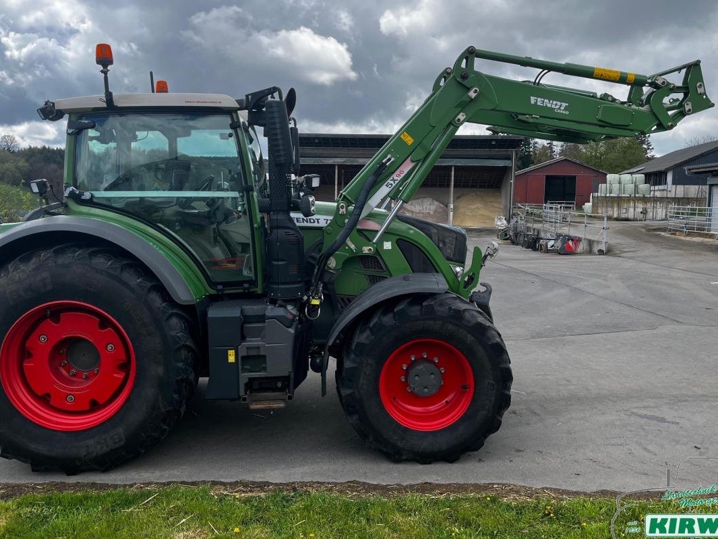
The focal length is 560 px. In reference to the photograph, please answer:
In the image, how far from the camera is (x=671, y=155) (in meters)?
43.8

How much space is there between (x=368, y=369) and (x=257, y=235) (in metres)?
1.24

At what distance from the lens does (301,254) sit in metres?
4.06

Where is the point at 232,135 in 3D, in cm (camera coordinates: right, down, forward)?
(-90, -95, 392)

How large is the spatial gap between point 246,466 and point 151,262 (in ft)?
4.95

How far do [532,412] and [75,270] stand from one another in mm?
3730

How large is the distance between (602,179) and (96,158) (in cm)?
4603

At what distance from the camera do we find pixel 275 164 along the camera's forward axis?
3764 millimetres

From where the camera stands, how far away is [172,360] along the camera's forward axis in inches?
142

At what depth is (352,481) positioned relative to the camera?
359 cm

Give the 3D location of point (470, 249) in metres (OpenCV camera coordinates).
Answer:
(4.05, -0.73, 20.60)

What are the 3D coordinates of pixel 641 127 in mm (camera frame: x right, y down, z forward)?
(2329, -1178, 4665)

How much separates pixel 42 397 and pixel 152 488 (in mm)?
1022

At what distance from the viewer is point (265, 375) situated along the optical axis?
380 cm

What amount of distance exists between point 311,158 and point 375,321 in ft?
71.7

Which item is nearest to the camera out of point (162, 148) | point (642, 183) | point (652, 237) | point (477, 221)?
point (162, 148)

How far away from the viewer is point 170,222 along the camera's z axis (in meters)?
3.94

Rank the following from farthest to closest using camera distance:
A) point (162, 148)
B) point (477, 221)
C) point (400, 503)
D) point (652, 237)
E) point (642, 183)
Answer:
point (642, 183), point (477, 221), point (652, 237), point (162, 148), point (400, 503)

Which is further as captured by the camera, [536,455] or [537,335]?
[537,335]

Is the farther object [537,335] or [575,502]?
[537,335]

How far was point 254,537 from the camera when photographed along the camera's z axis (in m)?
2.92

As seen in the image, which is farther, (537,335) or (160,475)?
(537,335)

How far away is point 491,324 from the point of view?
13.2 ft
